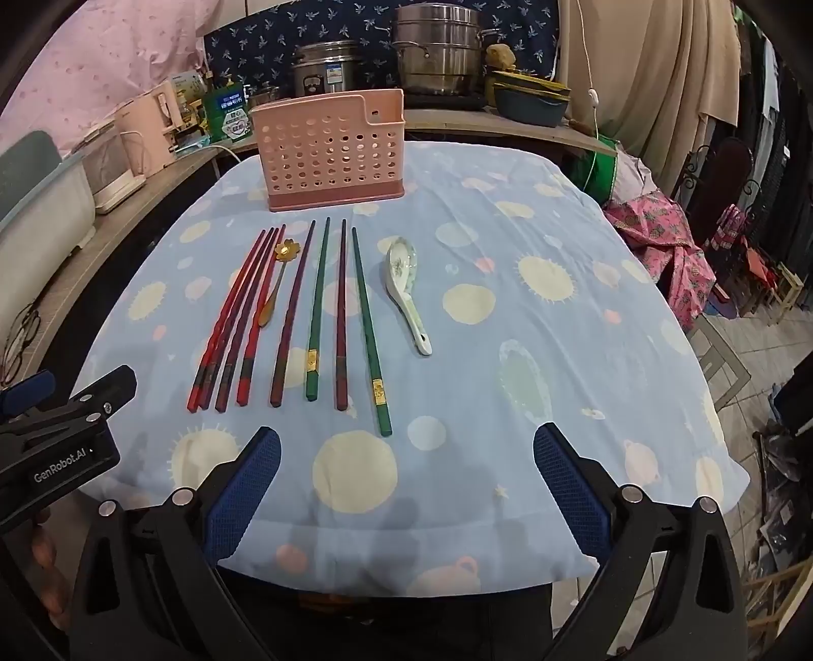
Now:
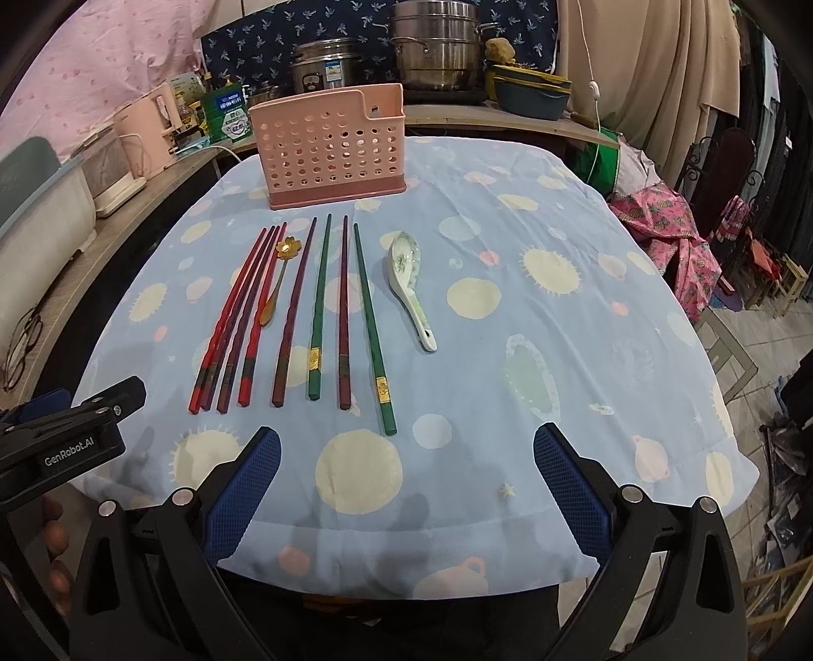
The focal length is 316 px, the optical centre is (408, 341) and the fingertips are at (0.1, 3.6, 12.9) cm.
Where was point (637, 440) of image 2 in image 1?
[627, 445]
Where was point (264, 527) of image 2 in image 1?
[263, 526]
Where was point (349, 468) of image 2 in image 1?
[346, 468]
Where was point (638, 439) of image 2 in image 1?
[629, 444]
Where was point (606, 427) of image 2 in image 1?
[598, 431]
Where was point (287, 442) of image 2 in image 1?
[286, 442]
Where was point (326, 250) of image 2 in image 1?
[325, 254]
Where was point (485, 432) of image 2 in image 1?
[478, 435]
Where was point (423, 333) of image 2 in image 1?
[419, 337]
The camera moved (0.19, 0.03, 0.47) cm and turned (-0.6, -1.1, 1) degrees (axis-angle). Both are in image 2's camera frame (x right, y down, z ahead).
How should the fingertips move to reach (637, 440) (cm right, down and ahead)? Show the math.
In image 1: (627, 445)
Lens distortion: too large to triangulate
Depth by eye ≈ 17.4 cm
Right of the camera ≈ 16.4 cm
Down from the camera ≈ 7.1 cm
From the fingertips = (right, down, depth) − fingertips = (16.4, 7.1, 17.4) − (0.1, 3.6, 12.9) = (16.3, 3.5, 4.5) cm
Would closing now pinch that exact spot? no
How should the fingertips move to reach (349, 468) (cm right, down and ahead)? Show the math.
In image 1: (346, 468)
Lens distortion: small
With the camera's turn undone = (346, 468) rotated by (0.6, 1.1, -1) degrees = (355, 465)
Parallax in x = 355 − 349 = 6 px, too small to triangulate
Depth by eye ≈ 17.5 cm
Right of the camera ≈ -3.5 cm
Down from the camera ≈ 7.5 cm
From the fingertips = (right, down, depth) − fingertips = (-3.5, 7.5, 17.5) − (0.1, 3.6, 12.9) = (-3.6, 3.9, 4.6) cm
Would closing now pinch that exact spot? no
